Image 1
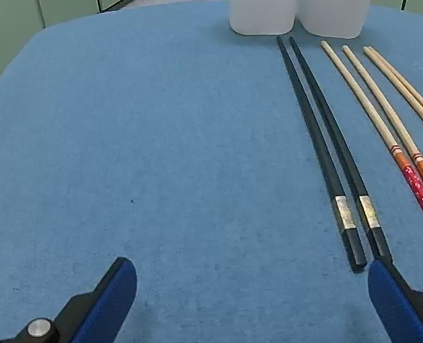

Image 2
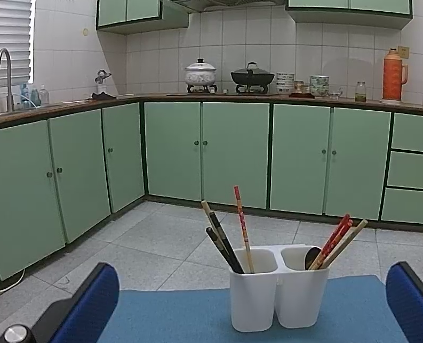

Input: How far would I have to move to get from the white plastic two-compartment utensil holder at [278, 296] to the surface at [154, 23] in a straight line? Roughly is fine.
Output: 2400 mm
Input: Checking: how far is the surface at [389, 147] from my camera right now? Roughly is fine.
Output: 1721 mm
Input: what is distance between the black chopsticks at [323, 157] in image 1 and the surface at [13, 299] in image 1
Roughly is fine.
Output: 192 mm
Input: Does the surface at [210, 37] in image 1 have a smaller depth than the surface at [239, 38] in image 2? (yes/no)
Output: yes
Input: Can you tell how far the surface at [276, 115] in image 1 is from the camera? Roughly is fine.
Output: 219 mm
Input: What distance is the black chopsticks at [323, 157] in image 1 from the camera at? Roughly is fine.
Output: 185 mm
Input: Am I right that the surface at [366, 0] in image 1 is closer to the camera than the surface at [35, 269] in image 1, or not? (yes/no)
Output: no
